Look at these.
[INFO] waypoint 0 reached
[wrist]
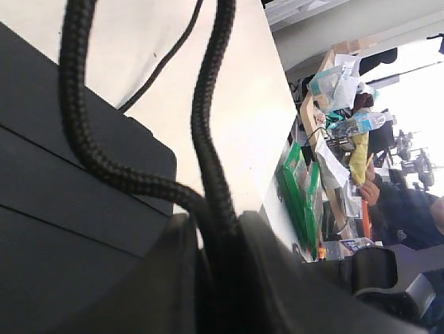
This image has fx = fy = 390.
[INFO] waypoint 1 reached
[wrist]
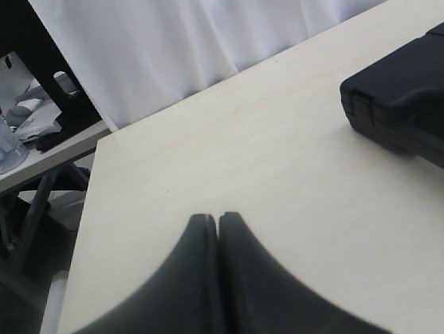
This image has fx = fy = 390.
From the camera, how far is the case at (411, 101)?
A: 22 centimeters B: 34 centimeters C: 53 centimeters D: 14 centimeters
B
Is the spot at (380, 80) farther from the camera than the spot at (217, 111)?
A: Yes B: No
B
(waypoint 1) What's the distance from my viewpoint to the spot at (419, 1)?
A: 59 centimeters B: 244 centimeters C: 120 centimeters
A
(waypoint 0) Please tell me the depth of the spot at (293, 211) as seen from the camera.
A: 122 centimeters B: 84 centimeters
A
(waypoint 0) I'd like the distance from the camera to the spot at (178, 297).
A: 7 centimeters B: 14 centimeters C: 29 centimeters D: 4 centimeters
A
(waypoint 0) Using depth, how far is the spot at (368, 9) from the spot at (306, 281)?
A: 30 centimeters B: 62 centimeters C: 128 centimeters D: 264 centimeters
D
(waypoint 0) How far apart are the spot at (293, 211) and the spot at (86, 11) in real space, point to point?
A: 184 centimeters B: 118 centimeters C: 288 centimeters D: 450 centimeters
B
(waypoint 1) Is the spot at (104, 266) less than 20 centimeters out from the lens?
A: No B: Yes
A
